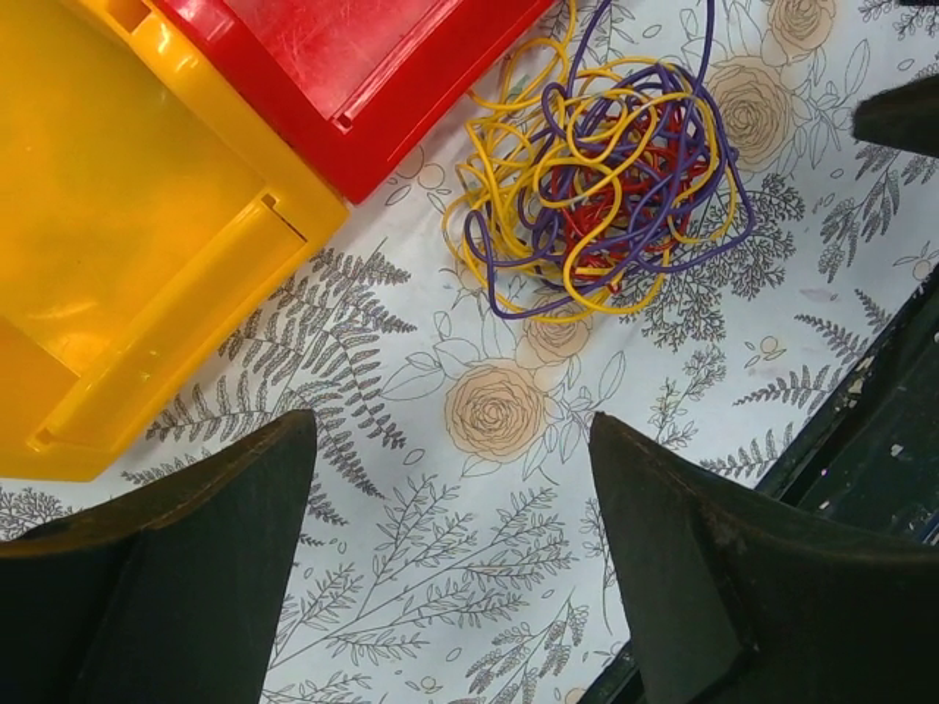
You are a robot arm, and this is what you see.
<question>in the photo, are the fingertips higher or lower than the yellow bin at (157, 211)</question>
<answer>lower</answer>
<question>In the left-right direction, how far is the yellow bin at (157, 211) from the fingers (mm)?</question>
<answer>left 101 millimetres</answer>
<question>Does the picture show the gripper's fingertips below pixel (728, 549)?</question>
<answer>no</answer>
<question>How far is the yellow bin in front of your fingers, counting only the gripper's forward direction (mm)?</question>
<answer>~79 millimetres</answer>
